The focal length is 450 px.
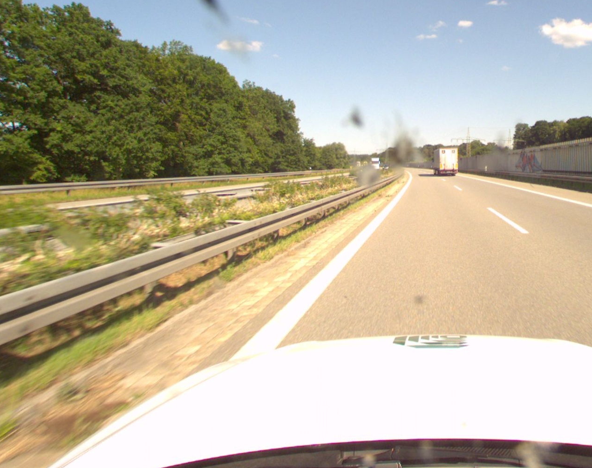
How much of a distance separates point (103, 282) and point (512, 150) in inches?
2074

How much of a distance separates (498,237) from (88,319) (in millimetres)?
6849

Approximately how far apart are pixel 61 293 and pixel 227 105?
81.0m

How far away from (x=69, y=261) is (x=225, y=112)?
70.9 metres

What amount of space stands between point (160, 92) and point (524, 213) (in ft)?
211

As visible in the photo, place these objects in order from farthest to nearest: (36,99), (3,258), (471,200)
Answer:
(36,99), (471,200), (3,258)

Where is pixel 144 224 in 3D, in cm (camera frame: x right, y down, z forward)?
(-171, -15, 624)

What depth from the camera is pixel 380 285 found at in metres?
5.95

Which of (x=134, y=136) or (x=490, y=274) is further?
(x=134, y=136)

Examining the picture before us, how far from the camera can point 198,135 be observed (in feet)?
236

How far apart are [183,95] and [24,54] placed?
2352cm

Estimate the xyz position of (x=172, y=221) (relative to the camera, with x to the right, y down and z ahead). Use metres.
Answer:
(-1.46, -0.19, 6.46)

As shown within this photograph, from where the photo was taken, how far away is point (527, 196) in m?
18.7

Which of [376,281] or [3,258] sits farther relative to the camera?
[376,281]

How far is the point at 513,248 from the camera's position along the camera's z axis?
293 inches

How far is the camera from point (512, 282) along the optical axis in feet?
17.7

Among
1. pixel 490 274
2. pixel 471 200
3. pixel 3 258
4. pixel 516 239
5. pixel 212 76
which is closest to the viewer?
pixel 3 258

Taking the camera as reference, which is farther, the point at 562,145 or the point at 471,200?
the point at 562,145

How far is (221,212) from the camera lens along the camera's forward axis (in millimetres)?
7390

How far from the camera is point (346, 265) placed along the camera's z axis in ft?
23.6

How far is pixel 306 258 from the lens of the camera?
809 centimetres

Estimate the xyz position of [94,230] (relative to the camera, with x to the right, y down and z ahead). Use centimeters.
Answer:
(-201, -9, 565)

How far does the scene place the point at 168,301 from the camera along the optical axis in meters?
5.59
